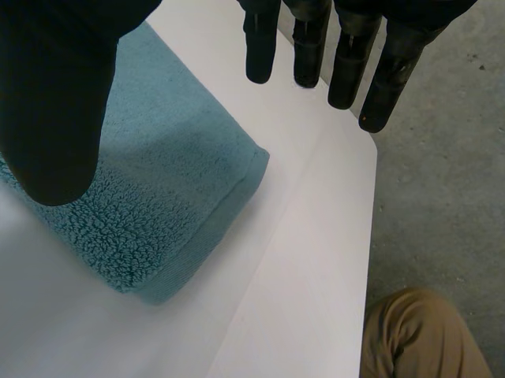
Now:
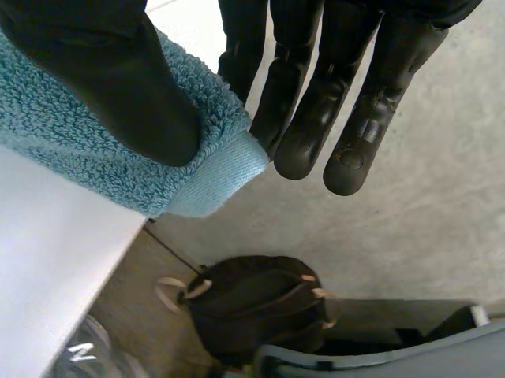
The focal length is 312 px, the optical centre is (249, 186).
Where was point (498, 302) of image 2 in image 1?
out of view
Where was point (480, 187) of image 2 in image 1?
out of view
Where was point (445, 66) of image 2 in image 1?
out of view
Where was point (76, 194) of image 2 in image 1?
[315, 367]
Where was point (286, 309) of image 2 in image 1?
out of view
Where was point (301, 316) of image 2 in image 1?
out of view
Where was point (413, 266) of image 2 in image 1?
out of view
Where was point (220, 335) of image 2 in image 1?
out of view
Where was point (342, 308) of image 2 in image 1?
out of view
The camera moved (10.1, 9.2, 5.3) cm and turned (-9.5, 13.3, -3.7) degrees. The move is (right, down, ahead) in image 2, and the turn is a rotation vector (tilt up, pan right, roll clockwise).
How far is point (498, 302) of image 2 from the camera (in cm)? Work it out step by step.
Same point in image 1: out of view, so can't triangulate
Depth ≈ 92.7 cm
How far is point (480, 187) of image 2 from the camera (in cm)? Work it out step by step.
Same point in image 1: out of view, so can't triangulate
Depth ≈ 70.6 cm
